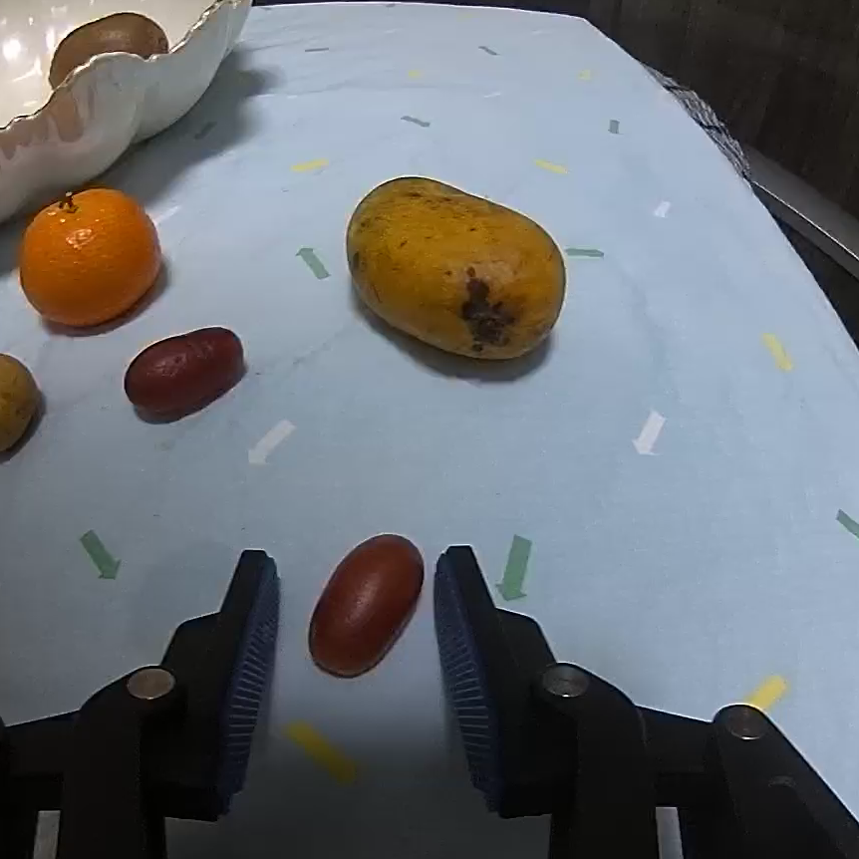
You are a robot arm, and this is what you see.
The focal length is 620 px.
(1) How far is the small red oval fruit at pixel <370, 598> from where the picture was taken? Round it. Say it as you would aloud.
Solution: eleven centimetres
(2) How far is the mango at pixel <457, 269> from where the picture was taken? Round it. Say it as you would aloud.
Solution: fourteen centimetres
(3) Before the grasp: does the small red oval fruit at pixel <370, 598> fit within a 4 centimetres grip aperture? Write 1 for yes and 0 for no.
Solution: 1
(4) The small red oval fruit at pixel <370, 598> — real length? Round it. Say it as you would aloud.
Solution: three centimetres
